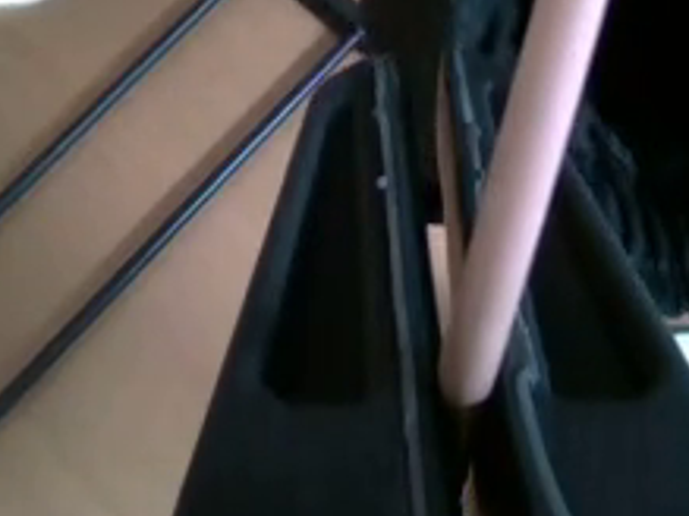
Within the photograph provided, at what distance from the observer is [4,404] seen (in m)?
1.119

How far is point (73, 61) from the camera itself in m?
1.217

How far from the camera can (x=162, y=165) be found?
118.7cm

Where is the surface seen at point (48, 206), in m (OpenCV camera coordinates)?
(-0.342, -0.062, 1.177)

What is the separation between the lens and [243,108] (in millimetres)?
1203

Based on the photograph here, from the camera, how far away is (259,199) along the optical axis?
3.865 ft

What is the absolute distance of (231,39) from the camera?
1224mm

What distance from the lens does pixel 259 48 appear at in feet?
4.003

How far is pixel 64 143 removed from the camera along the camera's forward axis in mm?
1178

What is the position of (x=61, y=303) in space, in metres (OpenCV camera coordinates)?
(-0.317, 0.048, 1.151)

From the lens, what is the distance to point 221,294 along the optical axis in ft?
3.791

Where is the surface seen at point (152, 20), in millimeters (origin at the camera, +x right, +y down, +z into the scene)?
(-237, -292, 1228)
